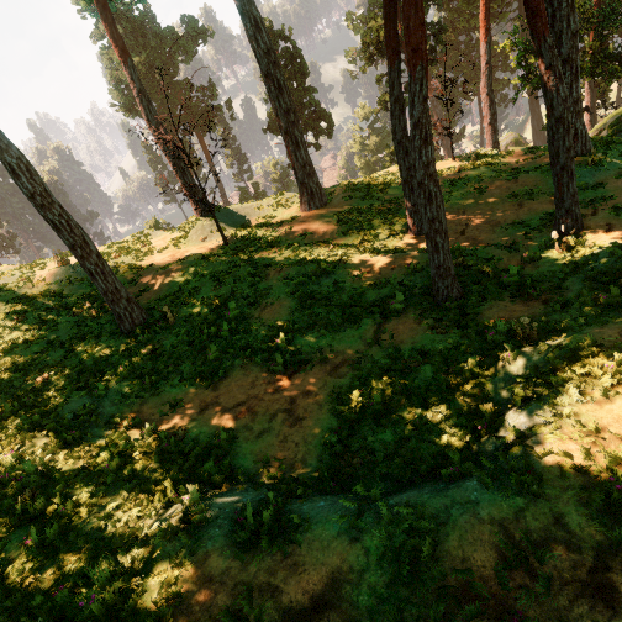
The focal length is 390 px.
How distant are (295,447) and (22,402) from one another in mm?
8711

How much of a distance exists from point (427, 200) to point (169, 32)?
51907mm

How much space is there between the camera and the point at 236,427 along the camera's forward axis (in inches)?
389

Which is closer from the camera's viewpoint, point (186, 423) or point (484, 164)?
point (186, 423)

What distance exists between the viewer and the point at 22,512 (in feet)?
26.1

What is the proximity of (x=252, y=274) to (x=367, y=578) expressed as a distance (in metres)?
11.7

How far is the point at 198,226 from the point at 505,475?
1923 centimetres

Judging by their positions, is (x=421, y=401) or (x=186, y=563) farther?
(x=421, y=401)

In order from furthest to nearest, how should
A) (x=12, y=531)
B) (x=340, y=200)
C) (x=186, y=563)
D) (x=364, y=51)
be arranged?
1. (x=364, y=51)
2. (x=340, y=200)
3. (x=12, y=531)
4. (x=186, y=563)

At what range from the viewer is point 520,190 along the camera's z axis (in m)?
17.0

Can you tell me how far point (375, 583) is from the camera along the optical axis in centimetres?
509

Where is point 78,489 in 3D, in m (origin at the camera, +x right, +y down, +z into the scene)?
(-4.99, 3.83, 8.37)

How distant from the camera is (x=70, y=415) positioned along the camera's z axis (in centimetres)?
1097

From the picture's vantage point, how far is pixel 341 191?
871 inches

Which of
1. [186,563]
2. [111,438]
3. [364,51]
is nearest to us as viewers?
[186,563]

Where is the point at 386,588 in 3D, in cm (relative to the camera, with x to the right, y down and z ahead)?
(97, 356, 505)

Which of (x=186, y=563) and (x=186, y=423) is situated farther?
(x=186, y=423)

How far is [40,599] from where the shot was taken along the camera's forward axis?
18.2ft

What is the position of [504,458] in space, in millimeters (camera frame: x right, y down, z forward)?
(2936, 2248, 6014)

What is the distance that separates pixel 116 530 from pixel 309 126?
4595cm

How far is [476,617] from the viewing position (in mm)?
4596

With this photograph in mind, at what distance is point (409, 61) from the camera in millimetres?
8812

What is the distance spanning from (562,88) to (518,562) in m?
12.1
